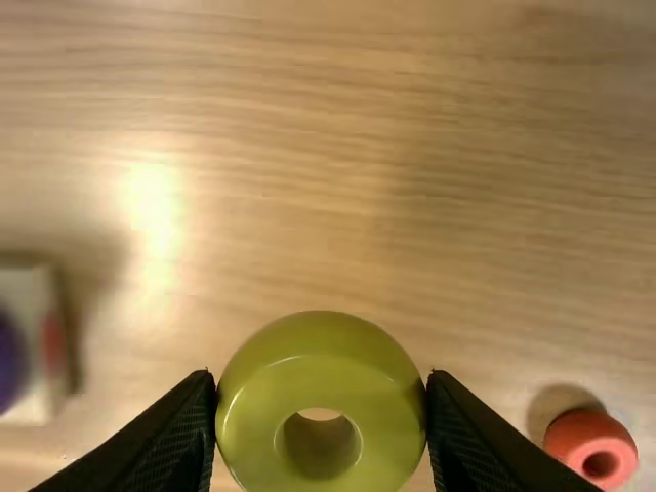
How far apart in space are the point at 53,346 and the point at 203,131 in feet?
0.429

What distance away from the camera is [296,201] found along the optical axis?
0.184 m

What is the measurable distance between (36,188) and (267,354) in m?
0.164

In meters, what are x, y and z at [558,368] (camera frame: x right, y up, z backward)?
(0.126, -0.064, -0.210)

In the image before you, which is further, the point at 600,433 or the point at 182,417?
the point at 600,433

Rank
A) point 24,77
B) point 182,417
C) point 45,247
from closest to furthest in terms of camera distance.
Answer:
point 182,417 < point 24,77 < point 45,247

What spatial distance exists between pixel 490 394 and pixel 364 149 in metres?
0.149

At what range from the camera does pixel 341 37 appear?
0.163 meters

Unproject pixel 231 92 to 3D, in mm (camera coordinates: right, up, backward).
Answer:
(-39, 67, -170)

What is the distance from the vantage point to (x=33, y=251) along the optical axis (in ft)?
0.636

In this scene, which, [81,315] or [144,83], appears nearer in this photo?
[144,83]

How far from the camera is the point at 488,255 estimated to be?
19.1 cm

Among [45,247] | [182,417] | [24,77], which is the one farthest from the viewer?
[45,247]

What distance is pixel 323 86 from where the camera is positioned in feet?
0.554

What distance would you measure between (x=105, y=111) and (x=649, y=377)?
302 mm

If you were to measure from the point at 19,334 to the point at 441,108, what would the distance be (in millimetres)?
214

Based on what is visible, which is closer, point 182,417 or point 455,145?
point 182,417

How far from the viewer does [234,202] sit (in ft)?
0.607

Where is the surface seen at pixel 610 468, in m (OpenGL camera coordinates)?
(0.151, -0.116, -0.206)

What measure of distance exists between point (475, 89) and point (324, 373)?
0.143m

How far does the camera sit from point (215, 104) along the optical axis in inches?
6.76

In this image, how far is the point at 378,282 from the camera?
19.6cm

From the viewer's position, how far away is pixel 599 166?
0.582 ft
